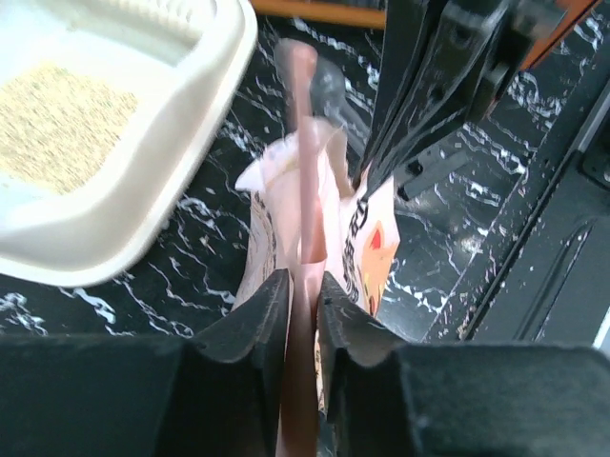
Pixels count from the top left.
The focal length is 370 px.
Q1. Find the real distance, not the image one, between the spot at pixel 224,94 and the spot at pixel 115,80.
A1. 17.7 centimetres

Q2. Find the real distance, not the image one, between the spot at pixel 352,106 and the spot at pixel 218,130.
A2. 17.1 centimetres

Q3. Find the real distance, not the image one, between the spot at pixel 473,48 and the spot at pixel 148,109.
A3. 23.6 centimetres

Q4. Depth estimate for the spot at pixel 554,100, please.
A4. 50.8 centimetres

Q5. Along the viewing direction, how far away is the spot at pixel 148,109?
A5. 28.9 centimetres

